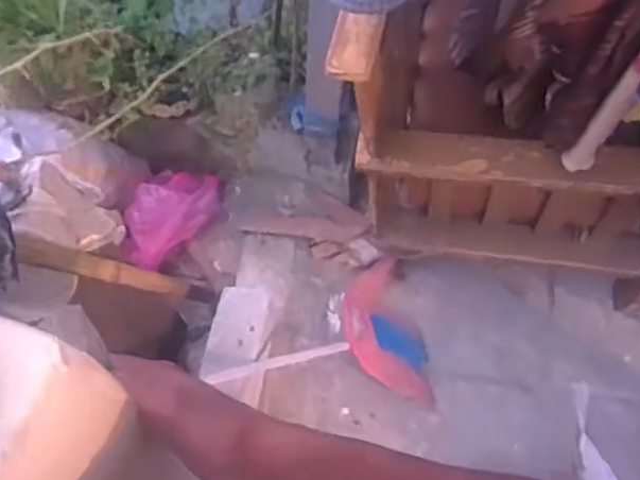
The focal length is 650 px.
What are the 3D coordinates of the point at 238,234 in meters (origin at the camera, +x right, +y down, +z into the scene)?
(-0.195, -0.014, 1.554)

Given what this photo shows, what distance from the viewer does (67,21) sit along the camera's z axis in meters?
1.320

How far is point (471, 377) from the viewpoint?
1.467 m

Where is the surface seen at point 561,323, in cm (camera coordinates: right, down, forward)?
(59.1, 20.4, 161.3)

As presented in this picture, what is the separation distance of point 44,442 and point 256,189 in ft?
4.654

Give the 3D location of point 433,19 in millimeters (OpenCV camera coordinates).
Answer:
(277, -538, 1604)

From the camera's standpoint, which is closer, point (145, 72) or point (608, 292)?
point (145, 72)

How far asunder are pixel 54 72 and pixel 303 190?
1.963ft

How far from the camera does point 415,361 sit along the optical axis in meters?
1.468

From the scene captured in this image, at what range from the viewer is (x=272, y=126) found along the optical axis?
1476mm

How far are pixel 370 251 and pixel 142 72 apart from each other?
25.07 inches

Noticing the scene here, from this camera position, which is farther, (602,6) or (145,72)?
(145,72)

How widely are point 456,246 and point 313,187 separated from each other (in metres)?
0.359

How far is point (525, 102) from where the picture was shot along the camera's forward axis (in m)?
1.115

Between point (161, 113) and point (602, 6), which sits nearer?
point (602, 6)

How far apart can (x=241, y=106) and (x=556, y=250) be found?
731mm

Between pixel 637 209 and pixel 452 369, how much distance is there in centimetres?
57.7

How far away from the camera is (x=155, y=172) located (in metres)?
1.654

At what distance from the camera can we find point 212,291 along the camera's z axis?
1490mm

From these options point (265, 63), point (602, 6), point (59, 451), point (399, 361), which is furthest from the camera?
point (399, 361)

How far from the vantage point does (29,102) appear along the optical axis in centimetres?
133.8

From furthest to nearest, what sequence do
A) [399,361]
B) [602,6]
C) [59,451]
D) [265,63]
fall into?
[399,361] → [265,63] → [602,6] → [59,451]

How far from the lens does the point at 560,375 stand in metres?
1.451
